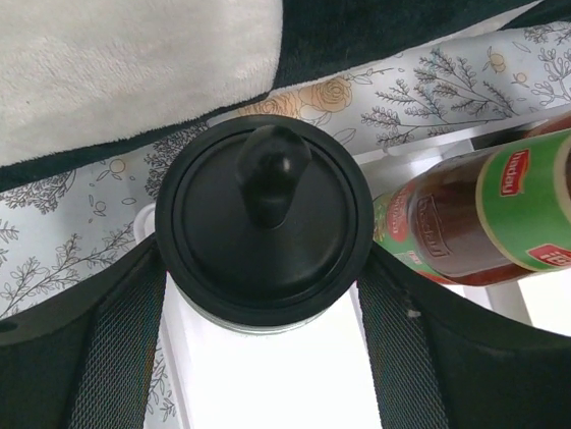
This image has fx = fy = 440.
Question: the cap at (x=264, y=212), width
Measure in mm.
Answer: 58

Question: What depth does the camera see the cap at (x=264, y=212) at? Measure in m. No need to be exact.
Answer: 0.10

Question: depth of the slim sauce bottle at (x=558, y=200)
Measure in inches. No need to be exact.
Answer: 4

